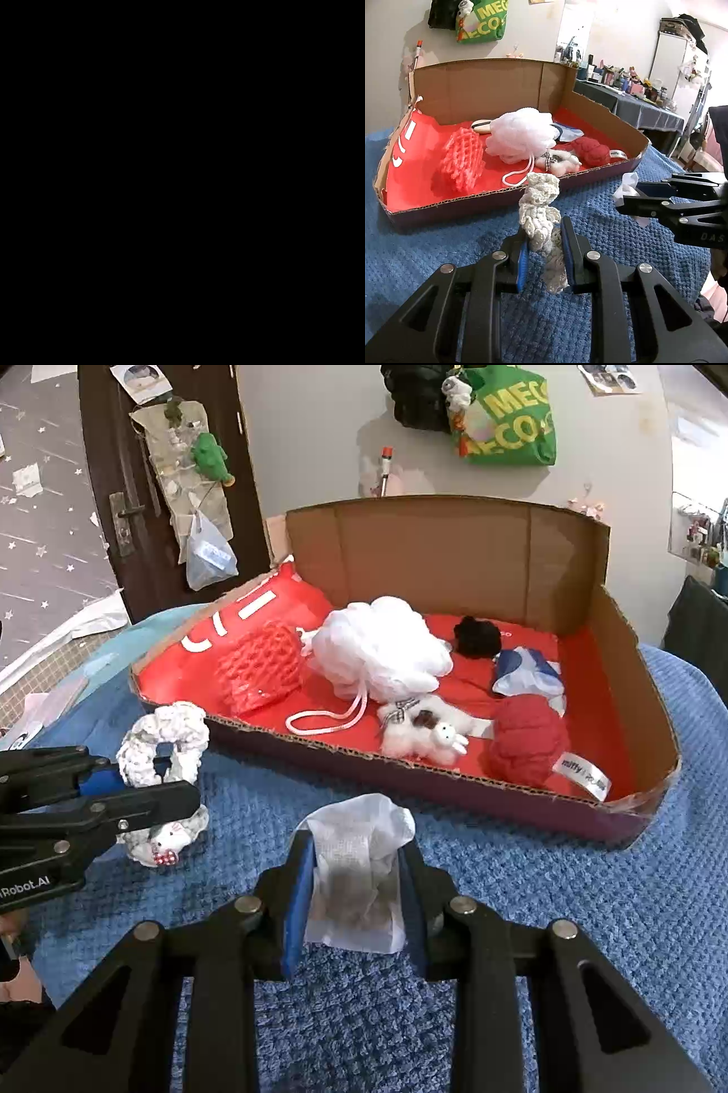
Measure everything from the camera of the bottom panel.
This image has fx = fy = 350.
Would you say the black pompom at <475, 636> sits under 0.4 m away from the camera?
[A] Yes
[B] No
[A]
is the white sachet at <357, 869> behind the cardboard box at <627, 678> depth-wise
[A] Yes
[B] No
[B]
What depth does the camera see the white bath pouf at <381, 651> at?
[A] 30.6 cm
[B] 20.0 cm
[B]
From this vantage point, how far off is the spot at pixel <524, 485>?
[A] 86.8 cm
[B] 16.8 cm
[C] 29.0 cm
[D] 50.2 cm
[A]
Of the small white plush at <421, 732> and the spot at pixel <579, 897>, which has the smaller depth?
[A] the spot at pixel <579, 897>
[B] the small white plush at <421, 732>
[A]
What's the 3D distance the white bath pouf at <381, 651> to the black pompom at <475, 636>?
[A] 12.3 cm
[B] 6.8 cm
[A]
